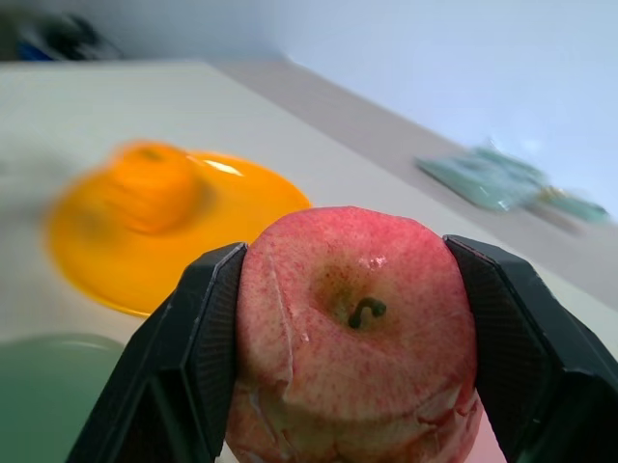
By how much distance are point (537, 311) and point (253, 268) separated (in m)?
0.055

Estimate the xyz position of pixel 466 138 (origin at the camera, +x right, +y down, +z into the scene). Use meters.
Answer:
(0.246, -0.139, 0.574)

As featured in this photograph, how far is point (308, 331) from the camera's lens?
73mm

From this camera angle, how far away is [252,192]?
354 millimetres

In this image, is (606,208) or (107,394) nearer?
(107,394)

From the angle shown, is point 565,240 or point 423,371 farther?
point 565,240

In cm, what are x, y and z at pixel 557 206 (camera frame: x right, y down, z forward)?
(31.7, -2.9, 47.1)

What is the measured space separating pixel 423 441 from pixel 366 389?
15 millimetres

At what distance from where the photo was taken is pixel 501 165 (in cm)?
49.0

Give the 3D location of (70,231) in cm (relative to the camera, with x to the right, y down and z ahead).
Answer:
(-16.5, 0.1, 26.8)

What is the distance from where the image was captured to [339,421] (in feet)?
0.212

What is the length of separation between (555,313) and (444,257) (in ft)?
0.093

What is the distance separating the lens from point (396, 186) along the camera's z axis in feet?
1.447

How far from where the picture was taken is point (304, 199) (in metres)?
0.344

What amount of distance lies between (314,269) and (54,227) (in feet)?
0.824

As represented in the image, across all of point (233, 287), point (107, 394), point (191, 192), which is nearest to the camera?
point (107, 394)

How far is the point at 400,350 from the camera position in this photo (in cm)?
7.4

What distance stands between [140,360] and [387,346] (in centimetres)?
4.5

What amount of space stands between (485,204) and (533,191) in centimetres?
7.3

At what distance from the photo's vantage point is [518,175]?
48.3 cm

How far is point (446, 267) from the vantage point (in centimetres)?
8.6

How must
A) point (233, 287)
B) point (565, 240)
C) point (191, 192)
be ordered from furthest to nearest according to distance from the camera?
point (565, 240) → point (191, 192) → point (233, 287)

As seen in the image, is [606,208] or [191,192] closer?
[191,192]
